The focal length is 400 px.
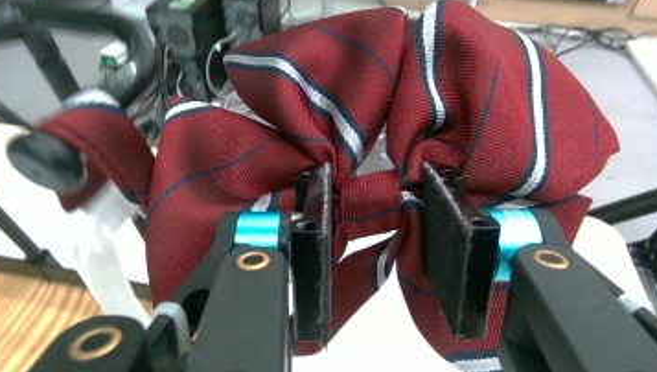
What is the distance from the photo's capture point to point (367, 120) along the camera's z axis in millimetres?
101

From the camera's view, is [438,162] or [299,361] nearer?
[438,162]

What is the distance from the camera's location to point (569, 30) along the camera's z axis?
2.053m

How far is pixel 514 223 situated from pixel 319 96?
0.055 metres

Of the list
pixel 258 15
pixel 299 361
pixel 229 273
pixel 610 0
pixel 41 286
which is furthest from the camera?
pixel 610 0

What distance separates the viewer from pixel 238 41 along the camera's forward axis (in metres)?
1.574

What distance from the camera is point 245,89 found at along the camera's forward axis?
0.355 ft

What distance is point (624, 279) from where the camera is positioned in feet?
0.944

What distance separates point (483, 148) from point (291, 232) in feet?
0.166

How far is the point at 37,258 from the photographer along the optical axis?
9.37 inches

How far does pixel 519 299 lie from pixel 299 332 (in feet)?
0.133

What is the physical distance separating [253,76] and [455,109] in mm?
52

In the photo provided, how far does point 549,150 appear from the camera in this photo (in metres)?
0.094

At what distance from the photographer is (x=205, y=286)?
6.9 cm

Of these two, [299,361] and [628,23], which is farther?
[628,23]

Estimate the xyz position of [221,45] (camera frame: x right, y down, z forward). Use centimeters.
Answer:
(-40.1, -53.0, 150.2)

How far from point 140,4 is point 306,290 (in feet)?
8.278

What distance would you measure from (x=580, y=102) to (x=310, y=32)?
7.1 cm

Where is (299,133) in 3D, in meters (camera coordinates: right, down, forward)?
(-0.007, -0.013, 0.099)

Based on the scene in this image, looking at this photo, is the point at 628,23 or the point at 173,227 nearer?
the point at 173,227

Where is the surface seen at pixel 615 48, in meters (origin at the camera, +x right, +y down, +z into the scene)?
(1.411, -0.675, 1.918)

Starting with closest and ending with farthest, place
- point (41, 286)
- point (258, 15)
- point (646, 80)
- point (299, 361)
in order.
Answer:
point (299, 361) → point (41, 286) → point (258, 15) → point (646, 80)

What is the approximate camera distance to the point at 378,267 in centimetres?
10.8
